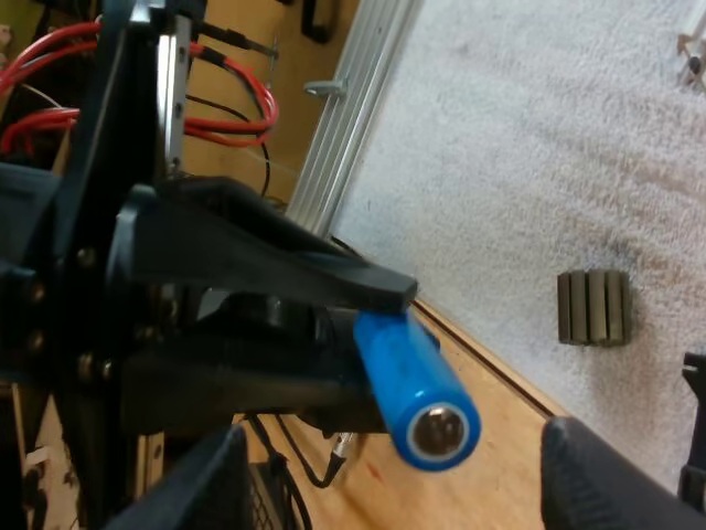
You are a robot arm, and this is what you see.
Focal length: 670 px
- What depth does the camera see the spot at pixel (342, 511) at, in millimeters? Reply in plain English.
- In this image, the depth of the spot at pixel (342, 511) is roughly 606 millimeters.
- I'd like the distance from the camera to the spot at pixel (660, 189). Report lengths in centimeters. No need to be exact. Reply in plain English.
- In camera coordinates, the spot at pixel (660, 189) has a depth of 40 centimeters.
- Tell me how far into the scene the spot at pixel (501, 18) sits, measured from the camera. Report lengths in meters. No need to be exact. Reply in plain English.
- The camera sees the spot at pixel (501, 18) at a depth of 0.53 meters.
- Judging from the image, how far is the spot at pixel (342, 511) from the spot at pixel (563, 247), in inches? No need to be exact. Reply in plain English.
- The 3D distance between the spot at pixel (342, 511) and the spot at pixel (563, 247) comes to 13 inches.
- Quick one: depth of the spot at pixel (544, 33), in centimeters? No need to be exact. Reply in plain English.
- Along the camera's viewing axis, the spot at pixel (544, 33) is 49 centimeters out.
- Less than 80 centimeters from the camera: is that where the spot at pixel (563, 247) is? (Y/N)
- Y
